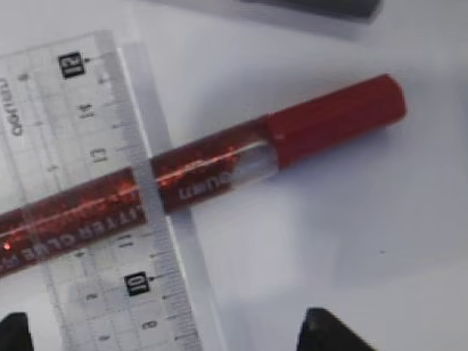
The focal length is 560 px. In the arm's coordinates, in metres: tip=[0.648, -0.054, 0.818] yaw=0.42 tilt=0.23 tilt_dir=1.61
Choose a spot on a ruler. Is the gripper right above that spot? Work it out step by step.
Ruler: pixel (133, 286)
Spot straight below the gripper: (160, 308)
Offset right in the picture ≈ -0.006 m
Offset up in the picture ≈ 0.005 m
Picture right, in the arm's axes = (cos(yaw), sin(yaw)) = (cos(0.42), sin(0.42)) = (0.913, 0.408)
Picture up, in the arm's axes = (-sin(yaw), cos(yaw)) = (-0.408, 0.913)
Move = offset right × picture right + offset up × picture up = -0.006 × (0.913, 0.408) + 0.005 × (-0.408, 0.913) = (-0.008, 0.002) m
Target = tip + move = (0.648, -0.054) + (-0.008, 0.002) = (0.640, -0.052) m
Distance to move = √((-0.008)² + 0.002²) = 0.008 m
Lined up (within 0.02 m)? 0.008 < 0.02, so yes
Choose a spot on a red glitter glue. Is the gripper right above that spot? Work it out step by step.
Red glitter glue: pixel (200, 169)
Spot straight below the gripper: (160, 308)
Offset right in the picture ≈ 0.010 m
Offset up in the picture ≈ 0.032 m
Picture right, in the arm's axes = (cos(yaw), sin(yaw)) = (cos(0.42), sin(0.42)) = (0.913, 0.408)
Picture up, in the arm's axes = (-sin(yaw), cos(yaw)) = (-0.408, 0.913)
Move = offset right × picture right + offset up × picture up = 0.010 × (0.913, 0.408) + 0.032 × (-0.408, 0.913) = (-0.004, 0.033) m
Target = tip + move = (0.648, -0.054) + (-0.004, 0.033) = (0.644, -0.021) m
Distance to move = √((-0.004)² + 0.033²) = 0.033 m
Lined up (within 0.02 m)? 0.033 ≥ 0.02, so no
